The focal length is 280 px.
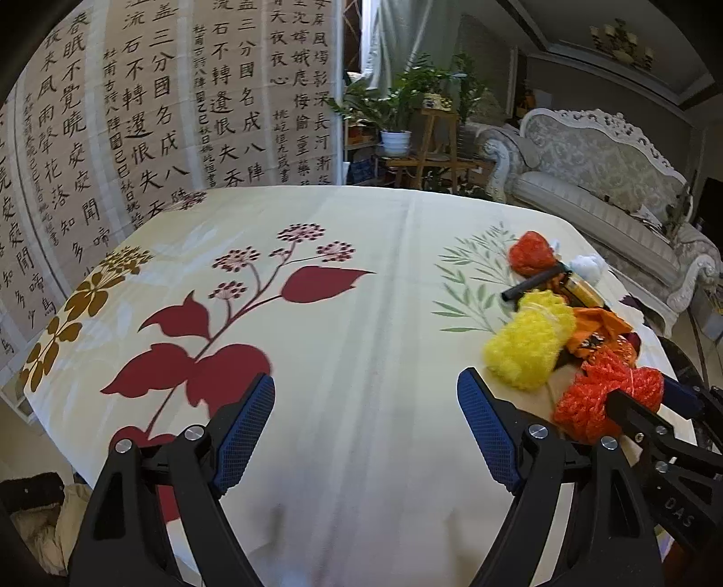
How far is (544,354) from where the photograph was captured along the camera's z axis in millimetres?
140

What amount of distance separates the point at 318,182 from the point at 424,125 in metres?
0.624

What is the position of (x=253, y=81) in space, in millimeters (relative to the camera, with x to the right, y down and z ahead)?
(-388, -771, 674)

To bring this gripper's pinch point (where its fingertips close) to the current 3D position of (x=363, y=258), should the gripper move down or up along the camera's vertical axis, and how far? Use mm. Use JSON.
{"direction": "up", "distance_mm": 81}

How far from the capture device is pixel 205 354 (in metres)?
0.181

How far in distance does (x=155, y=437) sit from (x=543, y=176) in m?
1.970

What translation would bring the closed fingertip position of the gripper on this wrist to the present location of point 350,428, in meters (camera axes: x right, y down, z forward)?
(-0.008, 0.037, 0.017)

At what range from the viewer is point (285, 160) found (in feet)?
3.139

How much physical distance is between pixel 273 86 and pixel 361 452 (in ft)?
3.612

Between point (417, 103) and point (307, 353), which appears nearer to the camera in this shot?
point (307, 353)

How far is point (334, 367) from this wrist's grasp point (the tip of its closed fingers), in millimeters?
54

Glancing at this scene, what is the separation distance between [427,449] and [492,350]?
0.073 meters

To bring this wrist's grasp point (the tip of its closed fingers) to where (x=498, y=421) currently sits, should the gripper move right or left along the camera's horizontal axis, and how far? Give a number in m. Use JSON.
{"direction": "right", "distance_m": 0.044}

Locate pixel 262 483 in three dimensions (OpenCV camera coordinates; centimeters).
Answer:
(-5.5, 9.6, 11.8)

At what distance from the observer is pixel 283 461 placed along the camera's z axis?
129 mm

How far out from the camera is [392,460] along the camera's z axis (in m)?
0.133

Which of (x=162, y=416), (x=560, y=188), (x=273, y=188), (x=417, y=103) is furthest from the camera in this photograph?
(x=560, y=188)

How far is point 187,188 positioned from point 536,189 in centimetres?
175.9

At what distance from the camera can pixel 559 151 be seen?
151.1 cm

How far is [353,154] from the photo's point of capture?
140.3cm

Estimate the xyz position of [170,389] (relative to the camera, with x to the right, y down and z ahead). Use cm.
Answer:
(-13.9, 6.1, 15.4)

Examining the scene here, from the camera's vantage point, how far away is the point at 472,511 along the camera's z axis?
0.350ft

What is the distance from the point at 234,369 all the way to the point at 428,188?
1520 mm

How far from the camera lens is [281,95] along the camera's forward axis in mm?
773

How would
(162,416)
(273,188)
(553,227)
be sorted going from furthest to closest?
1. (273,188)
2. (553,227)
3. (162,416)

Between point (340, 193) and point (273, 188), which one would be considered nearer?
point (340, 193)

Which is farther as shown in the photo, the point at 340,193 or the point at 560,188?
the point at 560,188
